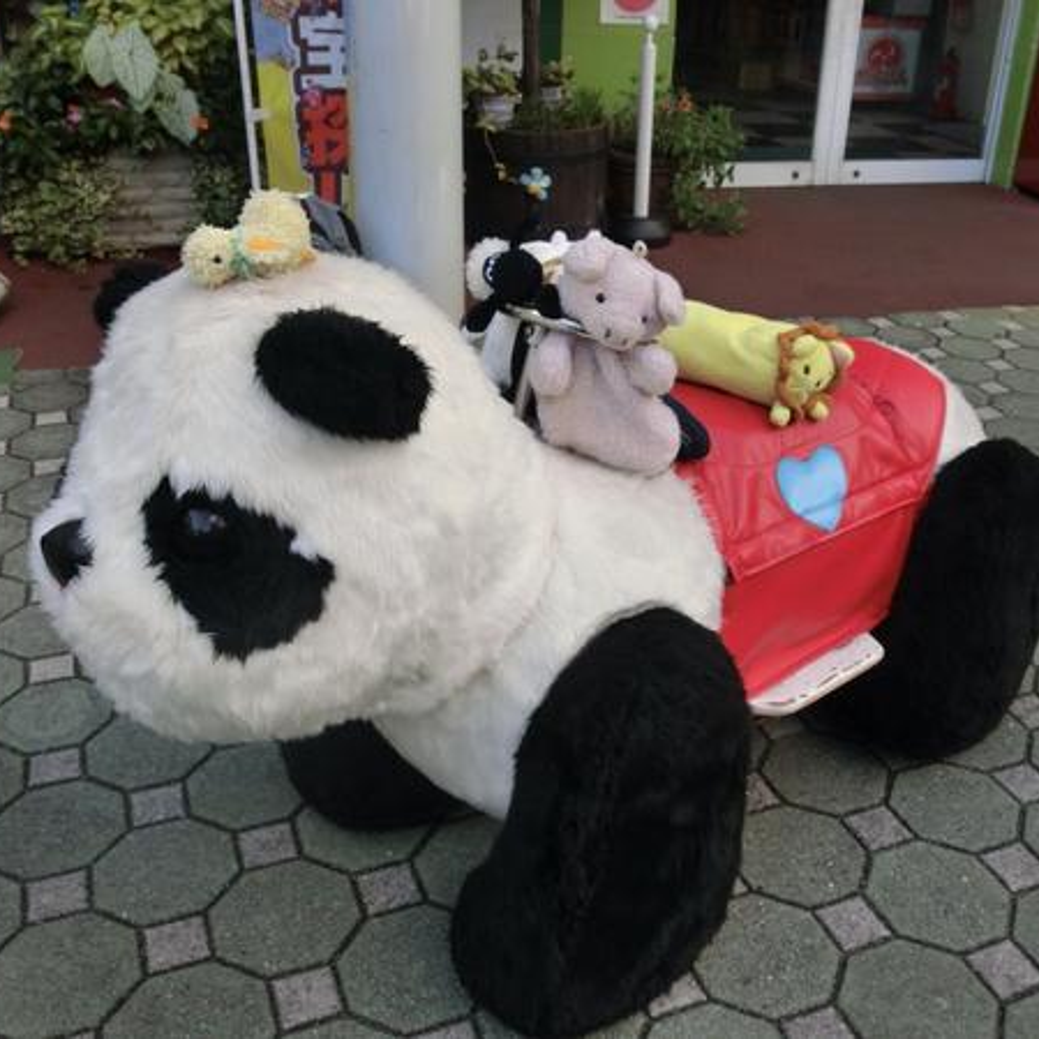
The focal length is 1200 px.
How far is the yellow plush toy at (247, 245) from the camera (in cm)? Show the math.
Opposite edges: (180, 259), (309, 220)
Actual span ≈ 21.7 cm
Span in the image = √((309 − 180)² + (259 − 220)²) = 135 px
Depth = focal length × actual span / span in the image = 1200 × 21.7 / 135 = 192.9 cm
